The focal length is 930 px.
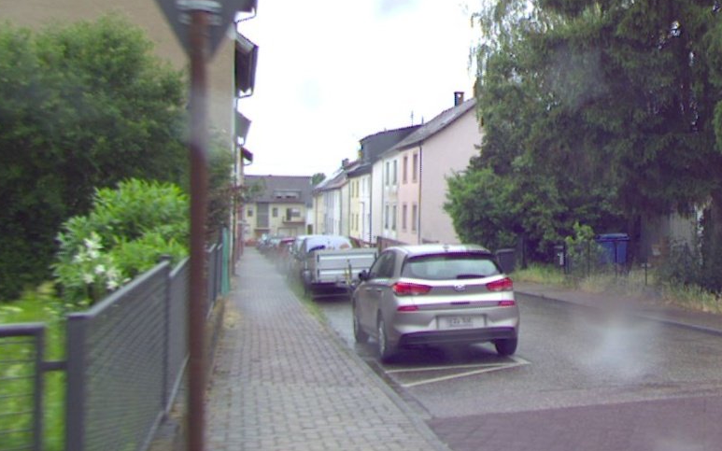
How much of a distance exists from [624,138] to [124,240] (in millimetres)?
12633

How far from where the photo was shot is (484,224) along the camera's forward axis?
34.9 meters

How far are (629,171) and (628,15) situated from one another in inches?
133

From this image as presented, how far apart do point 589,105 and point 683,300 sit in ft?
15.1

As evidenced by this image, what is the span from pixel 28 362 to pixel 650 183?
1427 cm

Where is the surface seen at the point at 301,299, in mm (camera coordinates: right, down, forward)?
(-1341, 1695, 22995)

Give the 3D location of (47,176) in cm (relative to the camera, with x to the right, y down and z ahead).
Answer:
(-544, -85, 1743)

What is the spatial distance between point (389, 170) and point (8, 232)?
4848cm

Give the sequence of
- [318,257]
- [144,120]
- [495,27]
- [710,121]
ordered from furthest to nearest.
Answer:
[495,27]
[318,257]
[710,121]
[144,120]

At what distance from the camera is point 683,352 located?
465 inches

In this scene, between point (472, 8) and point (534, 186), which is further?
point (472, 8)

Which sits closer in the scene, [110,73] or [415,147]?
[110,73]

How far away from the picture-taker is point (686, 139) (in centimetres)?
1901

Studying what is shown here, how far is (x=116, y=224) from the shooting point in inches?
357

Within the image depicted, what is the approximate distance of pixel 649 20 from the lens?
18.0 metres

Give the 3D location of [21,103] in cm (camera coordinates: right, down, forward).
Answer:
(-561, -201, 1662)

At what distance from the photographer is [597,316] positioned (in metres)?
17.6

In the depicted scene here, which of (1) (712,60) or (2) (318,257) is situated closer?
(1) (712,60)

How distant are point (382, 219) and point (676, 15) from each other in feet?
159

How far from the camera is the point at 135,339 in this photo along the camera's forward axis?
26.6ft

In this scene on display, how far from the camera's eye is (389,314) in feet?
37.9

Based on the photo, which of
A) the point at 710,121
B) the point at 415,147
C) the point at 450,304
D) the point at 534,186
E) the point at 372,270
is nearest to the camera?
the point at 450,304

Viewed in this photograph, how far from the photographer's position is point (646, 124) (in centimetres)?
1916
